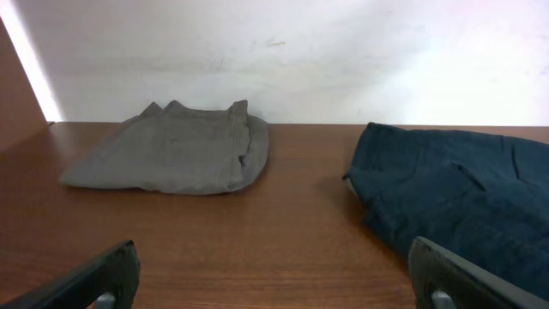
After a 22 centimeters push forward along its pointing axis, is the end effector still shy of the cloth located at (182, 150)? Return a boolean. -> true
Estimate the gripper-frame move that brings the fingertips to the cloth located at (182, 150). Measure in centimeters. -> left 15.8 centimeters, then down 12.8 centimeters, then forward 35.4 centimeters
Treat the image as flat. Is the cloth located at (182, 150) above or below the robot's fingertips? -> above
